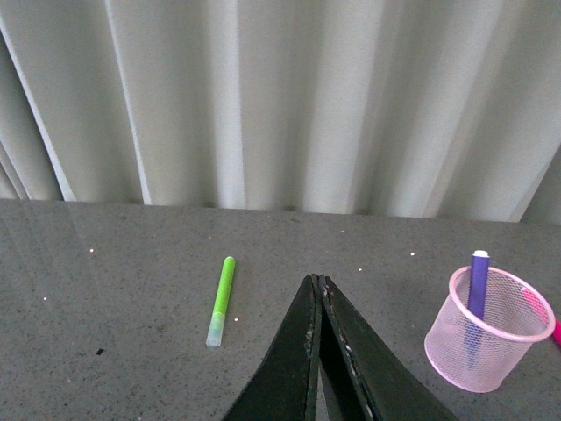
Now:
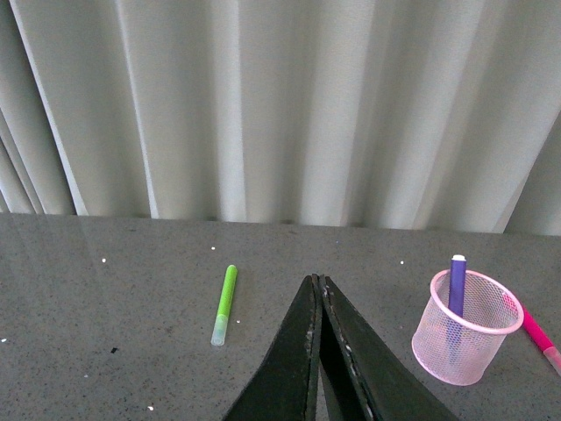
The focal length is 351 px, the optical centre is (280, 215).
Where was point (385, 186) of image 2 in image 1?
[394, 171]
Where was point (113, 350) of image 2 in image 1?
[99, 351]
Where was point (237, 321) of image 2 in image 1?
[235, 319]
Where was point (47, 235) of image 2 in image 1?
[32, 223]
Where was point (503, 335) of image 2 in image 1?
[529, 343]
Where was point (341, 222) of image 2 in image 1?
[347, 209]
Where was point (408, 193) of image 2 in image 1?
[419, 179]
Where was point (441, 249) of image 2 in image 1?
[454, 239]
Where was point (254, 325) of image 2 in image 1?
[253, 324]
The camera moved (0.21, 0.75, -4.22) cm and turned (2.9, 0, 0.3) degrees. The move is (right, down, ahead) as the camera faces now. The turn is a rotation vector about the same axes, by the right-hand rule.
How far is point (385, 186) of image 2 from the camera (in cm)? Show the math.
Match in image 1: (394, 171)
Lens distortion: small
Corrected for the turn = (394, 171) rotated by (-2.9, 0, -0.3) degrees = (393, 188)
Parallax in x = 393 - 385 = 8 px, too small to triangulate
Estimated depth: about 63.8 cm
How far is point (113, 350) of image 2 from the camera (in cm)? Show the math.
Match in image 1: (99, 351)
Lens distortion: small
Corrected for the turn = (99, 351) rotated by (-2.9, 0, -0.3) degrees = (96, 373)
Parallax in y = 373 - 350 = 23 px
Pixels from centre = 373 - 215 = 158 px
Depth = (focal length * move down - pixels from centre * move ahead) / parallax = (351 * 0.75 - 158 * (-4.22)) / 23 = (263.25 - (-666.76)) / 23 = 930.01 / 23 = 40.4 cm
